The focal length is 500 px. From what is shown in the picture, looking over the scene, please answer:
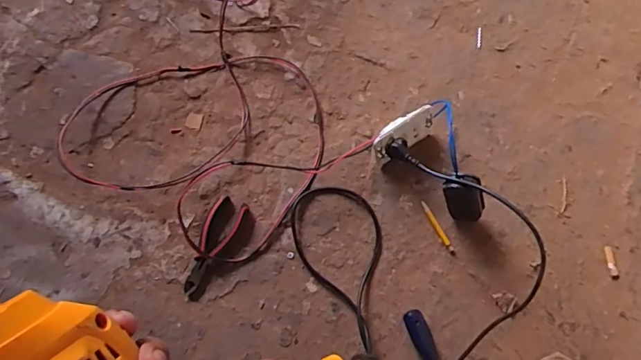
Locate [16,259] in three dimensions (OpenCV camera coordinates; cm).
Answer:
(-46.8, 12.2, 76.7)

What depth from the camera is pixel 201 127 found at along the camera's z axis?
2.784ft

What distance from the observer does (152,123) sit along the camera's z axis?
33.54 inches

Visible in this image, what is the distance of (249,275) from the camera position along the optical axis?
76.6 cm

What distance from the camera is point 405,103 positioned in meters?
0.84

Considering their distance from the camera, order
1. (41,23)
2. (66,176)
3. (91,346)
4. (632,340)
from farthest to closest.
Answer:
(41,23), (66,176), (632,340), (91,346)

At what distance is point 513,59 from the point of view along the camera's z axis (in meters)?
0.87

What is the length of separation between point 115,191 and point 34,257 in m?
0.15

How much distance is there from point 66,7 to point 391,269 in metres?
0.74

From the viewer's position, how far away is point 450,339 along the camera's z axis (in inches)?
29.33

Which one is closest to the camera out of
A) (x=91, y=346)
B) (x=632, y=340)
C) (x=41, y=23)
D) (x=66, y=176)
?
(x=91, y=346)

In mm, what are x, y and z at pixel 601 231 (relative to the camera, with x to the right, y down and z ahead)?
(441, 81, 782)

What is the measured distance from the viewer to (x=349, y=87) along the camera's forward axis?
2.816 ft

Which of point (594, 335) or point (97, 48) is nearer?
point (594, 335)

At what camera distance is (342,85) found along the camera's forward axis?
858 millimetres

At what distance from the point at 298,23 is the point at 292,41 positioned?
0.04m

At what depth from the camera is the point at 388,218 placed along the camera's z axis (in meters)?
0.79

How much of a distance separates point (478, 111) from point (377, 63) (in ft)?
0.62

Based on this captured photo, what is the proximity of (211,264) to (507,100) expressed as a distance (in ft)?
1.84

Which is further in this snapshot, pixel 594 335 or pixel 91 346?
pixel 594 335

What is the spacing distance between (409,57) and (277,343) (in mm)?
520

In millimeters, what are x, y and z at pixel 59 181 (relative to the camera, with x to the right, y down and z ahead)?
(-430, 2, 821)

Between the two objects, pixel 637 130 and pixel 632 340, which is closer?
pixel 632 340
